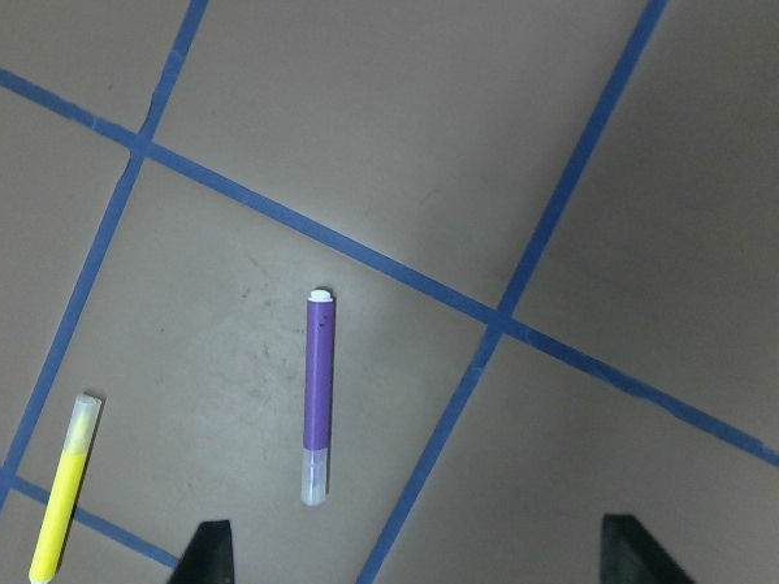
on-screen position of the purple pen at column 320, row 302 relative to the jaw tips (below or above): above
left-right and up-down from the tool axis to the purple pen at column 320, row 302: 4.1 cm left, 4.2 cm up
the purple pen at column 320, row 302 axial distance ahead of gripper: 20.5 cm
